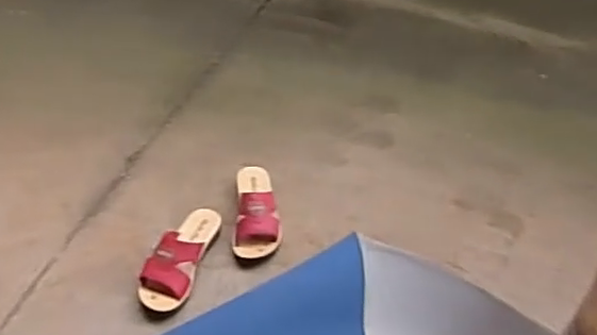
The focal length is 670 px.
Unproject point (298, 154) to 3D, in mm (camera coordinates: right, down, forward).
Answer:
(-1, -30, 1489)

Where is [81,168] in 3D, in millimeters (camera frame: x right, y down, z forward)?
(-454, 1, 1392)

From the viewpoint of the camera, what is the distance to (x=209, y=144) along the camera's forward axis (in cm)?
149.8

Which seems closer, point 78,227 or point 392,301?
point 392,301

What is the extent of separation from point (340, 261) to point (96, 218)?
478mm

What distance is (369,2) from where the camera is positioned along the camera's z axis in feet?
6.677

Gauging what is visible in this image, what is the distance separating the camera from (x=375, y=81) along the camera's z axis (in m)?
1.765

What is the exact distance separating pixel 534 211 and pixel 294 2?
107.4 centimetres

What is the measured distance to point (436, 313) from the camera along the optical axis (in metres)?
1.102

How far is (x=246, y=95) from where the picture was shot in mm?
1624

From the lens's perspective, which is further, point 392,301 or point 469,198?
point 469,198

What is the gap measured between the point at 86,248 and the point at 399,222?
604mm

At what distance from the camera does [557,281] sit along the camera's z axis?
1271 mm

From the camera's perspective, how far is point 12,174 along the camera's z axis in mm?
1363

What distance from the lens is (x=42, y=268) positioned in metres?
1.174

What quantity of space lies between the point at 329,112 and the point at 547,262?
586mm

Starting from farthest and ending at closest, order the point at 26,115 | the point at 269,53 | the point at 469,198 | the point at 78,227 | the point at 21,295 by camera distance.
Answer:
the point at 269,53, the point at 26,115, the point at 469,198, the point at 78,227, the point at 21,295

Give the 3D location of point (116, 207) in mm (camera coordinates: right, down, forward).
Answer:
(-356, 78, 1303)

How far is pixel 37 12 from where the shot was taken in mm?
1900

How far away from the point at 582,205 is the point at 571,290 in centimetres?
18.8

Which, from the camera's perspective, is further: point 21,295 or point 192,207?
point 192,207

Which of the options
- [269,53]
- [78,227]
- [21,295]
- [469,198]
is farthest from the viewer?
[269,53]

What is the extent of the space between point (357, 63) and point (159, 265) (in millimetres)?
902
